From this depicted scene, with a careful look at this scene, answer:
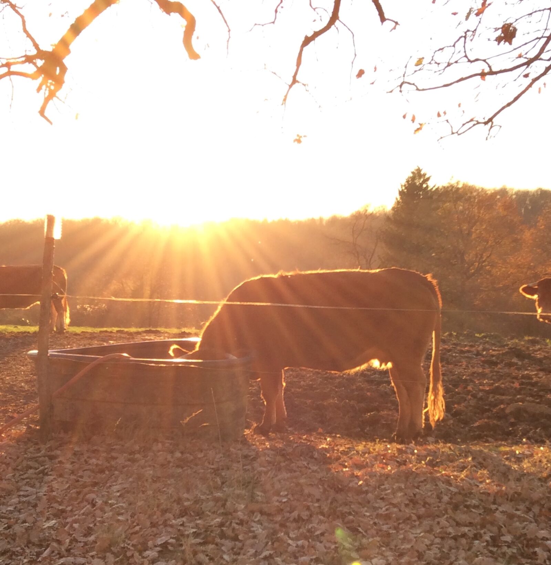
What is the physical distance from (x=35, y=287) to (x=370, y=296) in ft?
45.2

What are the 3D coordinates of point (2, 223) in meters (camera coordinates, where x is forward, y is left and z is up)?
(56.44, 29.48, 6.37)

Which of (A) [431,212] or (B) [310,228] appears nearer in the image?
(A) [431,212]

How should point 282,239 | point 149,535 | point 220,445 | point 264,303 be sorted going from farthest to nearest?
point 282,239, point 264,303, point 220,445, point 149,535

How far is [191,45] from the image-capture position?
23.6 ft

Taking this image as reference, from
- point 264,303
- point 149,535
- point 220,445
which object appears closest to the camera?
point 149,535

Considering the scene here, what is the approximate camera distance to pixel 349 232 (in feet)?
127

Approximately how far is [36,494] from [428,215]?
28.2m

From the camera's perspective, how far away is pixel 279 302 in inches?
282

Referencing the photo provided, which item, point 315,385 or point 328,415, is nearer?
point 328,415

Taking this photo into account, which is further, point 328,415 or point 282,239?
point 282,239

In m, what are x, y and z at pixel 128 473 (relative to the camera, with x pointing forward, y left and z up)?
(4.57, 1.29, -1.67)

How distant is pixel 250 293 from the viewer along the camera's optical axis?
284 inches

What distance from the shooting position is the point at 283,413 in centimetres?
710

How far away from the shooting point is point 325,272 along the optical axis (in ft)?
23.8

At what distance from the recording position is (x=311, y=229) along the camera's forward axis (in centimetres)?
5541

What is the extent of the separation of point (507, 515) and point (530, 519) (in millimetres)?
156

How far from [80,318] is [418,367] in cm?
2379

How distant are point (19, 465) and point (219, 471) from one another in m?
1.82

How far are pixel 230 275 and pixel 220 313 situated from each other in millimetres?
38118

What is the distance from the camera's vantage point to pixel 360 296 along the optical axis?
6871 millimetres

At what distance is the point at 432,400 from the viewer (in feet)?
22.4

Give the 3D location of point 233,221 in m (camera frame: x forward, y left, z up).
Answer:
(60.34, 4.84, 7.09)
